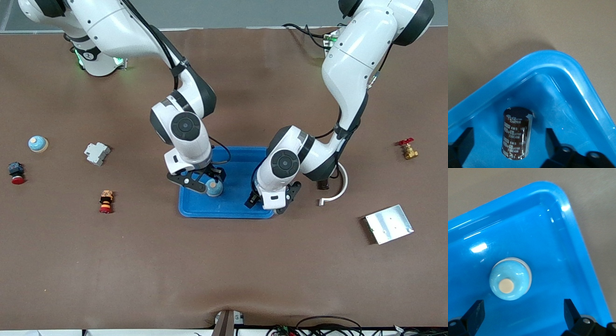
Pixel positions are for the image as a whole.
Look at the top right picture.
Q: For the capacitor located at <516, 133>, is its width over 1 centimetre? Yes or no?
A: Yes.
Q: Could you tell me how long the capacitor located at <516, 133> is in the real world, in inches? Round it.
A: 2 inches.
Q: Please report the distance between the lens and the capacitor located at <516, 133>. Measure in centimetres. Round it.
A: 13 centimetres.
